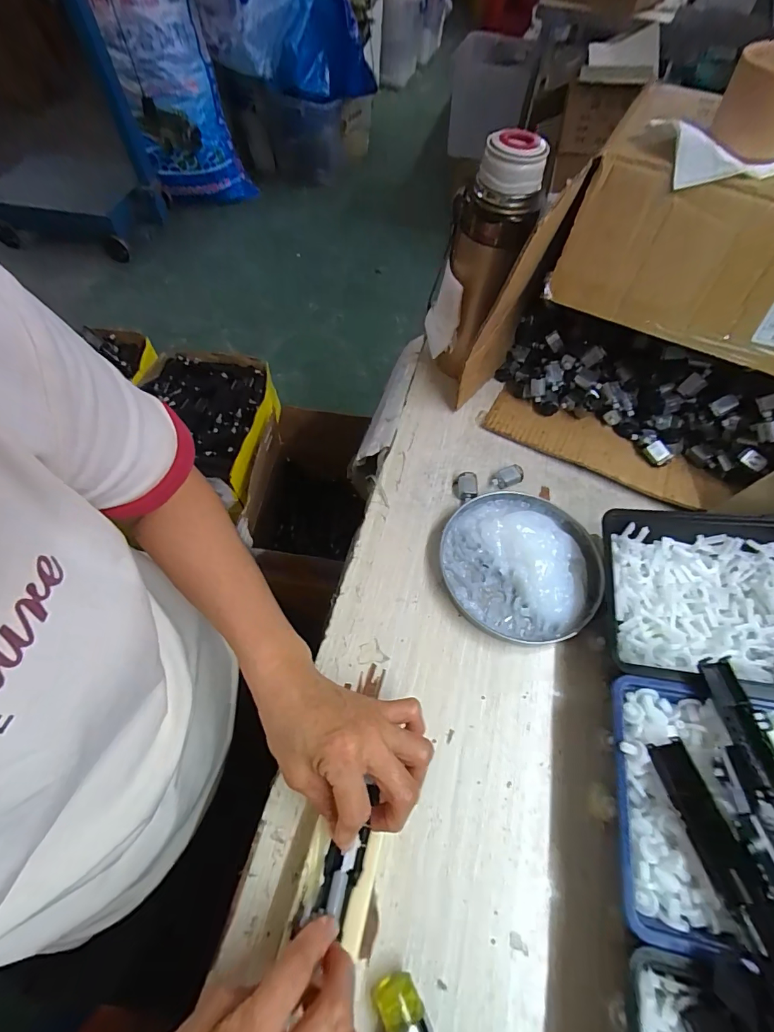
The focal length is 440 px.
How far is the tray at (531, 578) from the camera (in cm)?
39.6
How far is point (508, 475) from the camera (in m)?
0.443
